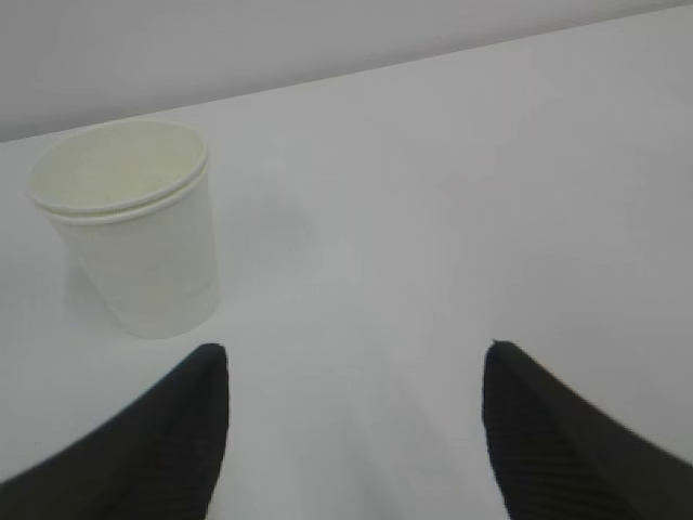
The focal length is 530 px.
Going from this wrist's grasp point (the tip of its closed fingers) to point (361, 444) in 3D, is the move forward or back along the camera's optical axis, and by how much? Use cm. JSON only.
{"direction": "forward", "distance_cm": 9.3}

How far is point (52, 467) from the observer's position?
7.3 cm

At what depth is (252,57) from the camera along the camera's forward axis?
0.474 meters

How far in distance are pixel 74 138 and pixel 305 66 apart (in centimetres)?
28.7

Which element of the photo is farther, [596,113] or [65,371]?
[596,113]

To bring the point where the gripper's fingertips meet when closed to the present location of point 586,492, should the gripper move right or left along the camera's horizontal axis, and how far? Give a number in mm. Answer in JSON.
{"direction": "right", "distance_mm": 30}

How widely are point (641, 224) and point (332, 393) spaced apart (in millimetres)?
208

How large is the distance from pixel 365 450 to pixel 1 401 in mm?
161

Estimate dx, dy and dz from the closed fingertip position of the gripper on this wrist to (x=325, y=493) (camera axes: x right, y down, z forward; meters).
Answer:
(-0.010, 0.061, 0.078)

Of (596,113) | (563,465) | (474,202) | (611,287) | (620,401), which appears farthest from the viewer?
(596,113)

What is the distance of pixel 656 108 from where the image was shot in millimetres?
416

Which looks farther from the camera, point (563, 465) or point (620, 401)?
point (620, 401)

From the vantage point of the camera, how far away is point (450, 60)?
1.664 feet

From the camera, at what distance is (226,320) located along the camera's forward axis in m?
0.268

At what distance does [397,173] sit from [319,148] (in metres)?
0.066

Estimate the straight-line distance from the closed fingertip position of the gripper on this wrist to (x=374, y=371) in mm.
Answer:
123

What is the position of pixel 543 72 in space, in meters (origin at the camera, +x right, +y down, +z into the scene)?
(0.175, -0.151, 0.478)

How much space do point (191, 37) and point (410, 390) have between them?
1.158 feet

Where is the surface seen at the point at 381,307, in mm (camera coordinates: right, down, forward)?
(18, 33, 269)

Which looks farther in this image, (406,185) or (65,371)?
(406,185)

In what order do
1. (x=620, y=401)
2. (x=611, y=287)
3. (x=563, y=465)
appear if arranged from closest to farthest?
(x=563, y=465), (x=620, y=401), (x=611, y=287)

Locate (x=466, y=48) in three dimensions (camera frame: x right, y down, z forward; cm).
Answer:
(12.3, -19.9, 54.9)

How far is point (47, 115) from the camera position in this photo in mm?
444

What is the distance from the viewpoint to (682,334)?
0.249 meters

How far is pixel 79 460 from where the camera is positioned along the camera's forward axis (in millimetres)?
75

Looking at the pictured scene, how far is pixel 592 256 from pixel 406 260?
0.101 meters

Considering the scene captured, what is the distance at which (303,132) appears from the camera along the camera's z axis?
0.412 m
